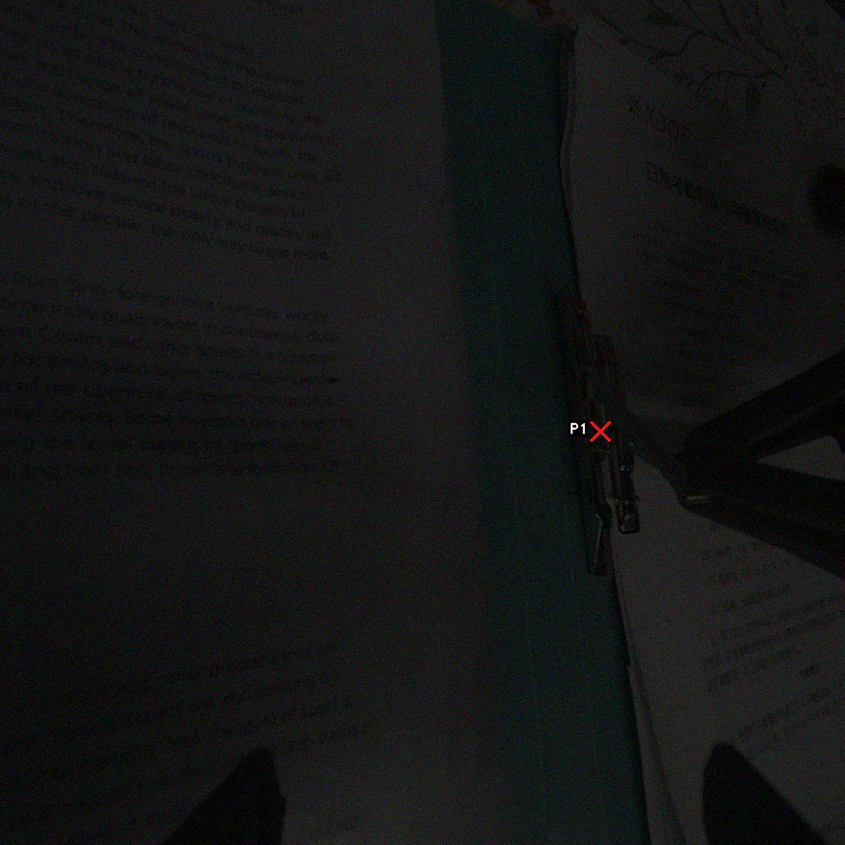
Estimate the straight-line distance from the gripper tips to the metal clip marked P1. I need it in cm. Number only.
12.5

